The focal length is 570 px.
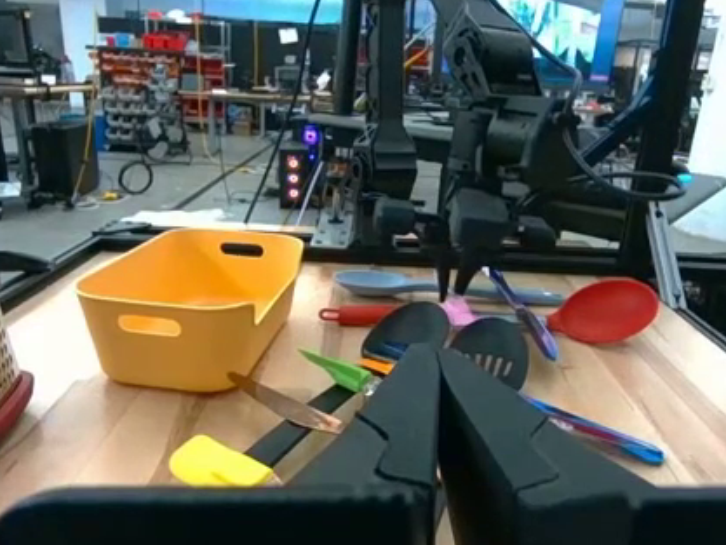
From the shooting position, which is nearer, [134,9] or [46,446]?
[46,446]

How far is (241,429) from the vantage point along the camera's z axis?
37.9cm

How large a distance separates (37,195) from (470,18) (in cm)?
355.8

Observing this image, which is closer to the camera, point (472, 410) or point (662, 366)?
point (472, 410)

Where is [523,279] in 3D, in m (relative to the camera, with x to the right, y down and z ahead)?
(0.207, 0.009, 0.722)

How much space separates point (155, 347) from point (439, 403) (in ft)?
1.191

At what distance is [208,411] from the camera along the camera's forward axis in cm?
39.6

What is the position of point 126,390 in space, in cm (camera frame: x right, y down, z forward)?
(-17.4, 8.7, 42.0)

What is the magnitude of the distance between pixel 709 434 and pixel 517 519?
423 millimetres

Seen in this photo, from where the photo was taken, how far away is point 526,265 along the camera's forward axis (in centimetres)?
74.8

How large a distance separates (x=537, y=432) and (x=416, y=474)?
0.019m

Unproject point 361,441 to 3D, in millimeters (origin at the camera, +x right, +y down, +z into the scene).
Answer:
(0, 21, 69)

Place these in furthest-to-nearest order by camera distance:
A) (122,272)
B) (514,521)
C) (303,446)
(122,272) > (303,446) > (514,521)

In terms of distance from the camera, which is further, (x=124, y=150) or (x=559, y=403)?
(x=124, y=150)

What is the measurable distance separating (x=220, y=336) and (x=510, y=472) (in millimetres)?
364

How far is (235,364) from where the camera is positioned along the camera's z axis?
1.374ft

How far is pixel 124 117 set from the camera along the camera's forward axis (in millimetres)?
4205

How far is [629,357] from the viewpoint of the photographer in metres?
0.503

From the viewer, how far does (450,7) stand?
50.9 centimetres

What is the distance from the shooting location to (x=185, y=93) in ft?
13.789

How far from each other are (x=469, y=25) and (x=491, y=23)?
0.020 metres

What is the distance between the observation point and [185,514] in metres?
0.036

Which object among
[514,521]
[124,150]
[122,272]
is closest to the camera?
[514,521]
